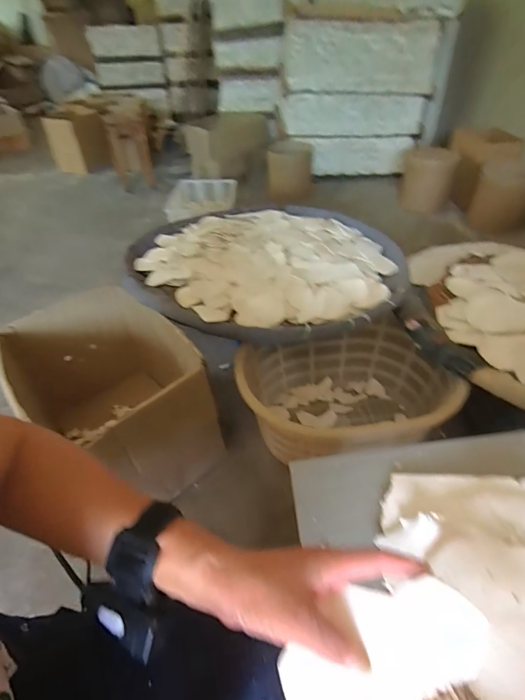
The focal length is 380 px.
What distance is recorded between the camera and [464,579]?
33.0 cm

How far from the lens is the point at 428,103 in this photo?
213.8cm

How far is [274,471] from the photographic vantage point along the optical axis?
3.268 ft

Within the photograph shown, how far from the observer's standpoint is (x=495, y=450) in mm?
452

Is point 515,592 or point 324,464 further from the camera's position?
point 324,464

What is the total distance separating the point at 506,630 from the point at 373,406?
92.3 cm

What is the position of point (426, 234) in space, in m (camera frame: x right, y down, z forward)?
(0.853, -0.603, 1.988)

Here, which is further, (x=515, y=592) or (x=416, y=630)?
(x=515, y=592)

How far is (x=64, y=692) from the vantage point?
12.04 inches

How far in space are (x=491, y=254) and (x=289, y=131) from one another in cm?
174.1

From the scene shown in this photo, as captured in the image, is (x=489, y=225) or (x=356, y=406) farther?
(x=489, y=225)

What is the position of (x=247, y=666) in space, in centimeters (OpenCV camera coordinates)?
(-1.4, 29.1, 34.3)

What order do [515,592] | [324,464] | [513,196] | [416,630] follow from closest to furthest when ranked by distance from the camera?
1. [416,630]
2. [515,592]
3. [324,464]
4. [513,196]

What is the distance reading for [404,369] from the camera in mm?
1185

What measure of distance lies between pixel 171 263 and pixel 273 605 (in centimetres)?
115.7

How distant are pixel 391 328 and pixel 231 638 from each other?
0.96 metres

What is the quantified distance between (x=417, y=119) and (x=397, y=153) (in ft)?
0.84

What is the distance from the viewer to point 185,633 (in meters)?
0.35

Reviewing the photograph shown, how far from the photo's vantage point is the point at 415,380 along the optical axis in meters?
1.18

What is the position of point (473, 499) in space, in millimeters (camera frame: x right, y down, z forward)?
(227, 161, 401)

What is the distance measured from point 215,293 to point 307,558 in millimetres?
902

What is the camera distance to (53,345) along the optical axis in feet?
3.90

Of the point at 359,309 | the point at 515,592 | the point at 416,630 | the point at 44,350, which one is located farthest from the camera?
the point at 44,350
